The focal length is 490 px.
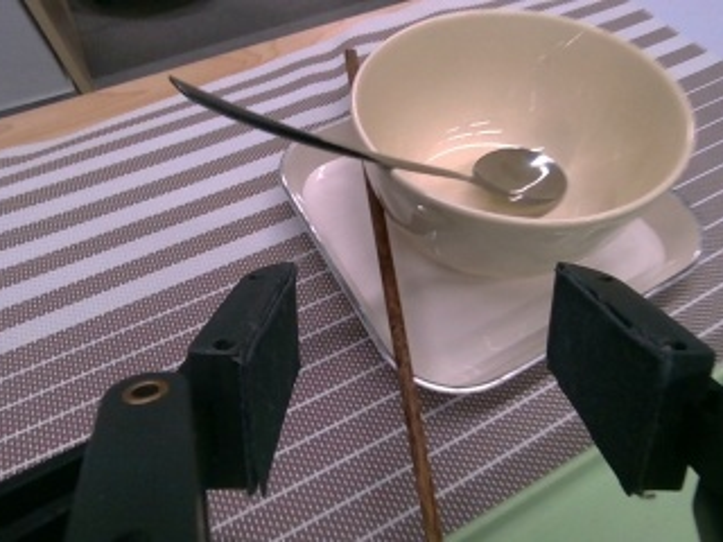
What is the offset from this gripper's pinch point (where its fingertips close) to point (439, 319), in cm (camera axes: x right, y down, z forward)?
(2.0, 1.3, 8.8)

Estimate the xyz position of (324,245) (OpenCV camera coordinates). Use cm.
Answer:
(-1.6, -1.1, 21.4)

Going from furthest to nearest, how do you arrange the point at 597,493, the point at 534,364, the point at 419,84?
the point at 419,84 → the point at 534,364 → the point at 597,493

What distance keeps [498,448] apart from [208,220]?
0.164m

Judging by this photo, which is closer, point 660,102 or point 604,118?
point 660,102

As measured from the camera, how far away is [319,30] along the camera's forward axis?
344mm

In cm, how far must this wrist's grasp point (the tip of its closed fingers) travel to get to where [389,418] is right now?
8.2

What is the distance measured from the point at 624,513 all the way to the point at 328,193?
0.179 metres

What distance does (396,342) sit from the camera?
0.178 metres

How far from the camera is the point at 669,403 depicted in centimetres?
6.6

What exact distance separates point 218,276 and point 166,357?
41 mm

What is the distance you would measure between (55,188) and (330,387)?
0.597 ft

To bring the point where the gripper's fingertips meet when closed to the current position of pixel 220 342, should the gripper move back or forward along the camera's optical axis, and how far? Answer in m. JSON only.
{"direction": "back", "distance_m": 0.036}

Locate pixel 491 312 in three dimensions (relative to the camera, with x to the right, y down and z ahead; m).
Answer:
(0.054, 0.017, 0.202)

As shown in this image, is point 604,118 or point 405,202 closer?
point 405,202

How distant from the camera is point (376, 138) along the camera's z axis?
0.642ft

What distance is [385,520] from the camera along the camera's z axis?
0.162 metres

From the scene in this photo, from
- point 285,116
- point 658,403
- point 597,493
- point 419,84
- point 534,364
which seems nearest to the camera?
point 658,403

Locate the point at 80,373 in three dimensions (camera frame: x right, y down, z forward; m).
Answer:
(-0.111, 0.041, 0.196)

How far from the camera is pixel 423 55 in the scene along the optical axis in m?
0.210

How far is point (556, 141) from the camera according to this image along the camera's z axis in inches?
8.97

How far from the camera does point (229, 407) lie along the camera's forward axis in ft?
0.245

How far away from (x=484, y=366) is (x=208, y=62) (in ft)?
0.920

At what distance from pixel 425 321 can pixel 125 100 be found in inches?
9.98

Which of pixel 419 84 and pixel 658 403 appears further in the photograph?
pixel 419 84

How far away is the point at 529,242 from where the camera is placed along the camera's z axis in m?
0.156

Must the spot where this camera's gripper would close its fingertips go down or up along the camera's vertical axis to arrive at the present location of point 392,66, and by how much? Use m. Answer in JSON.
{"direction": "up", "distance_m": 0.092}
